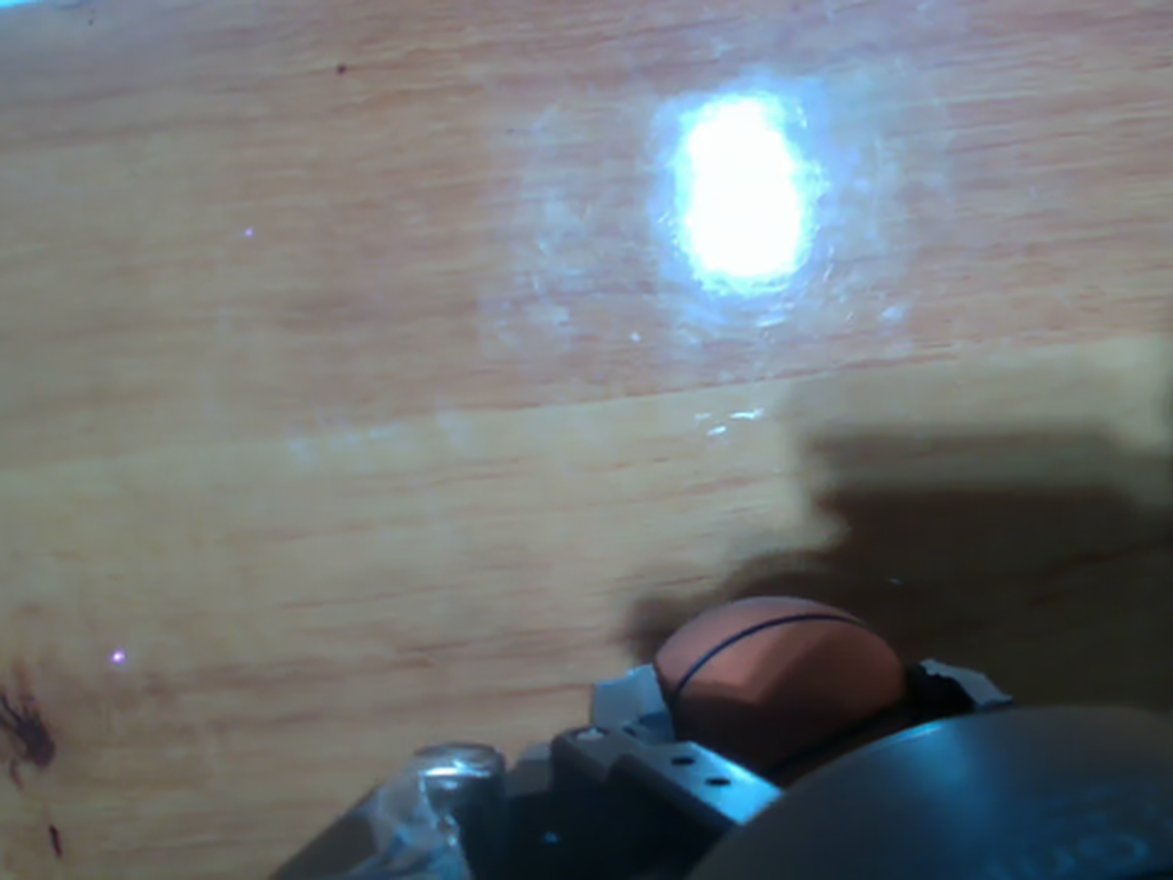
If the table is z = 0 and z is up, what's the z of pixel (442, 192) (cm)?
0.0

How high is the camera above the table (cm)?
37.3

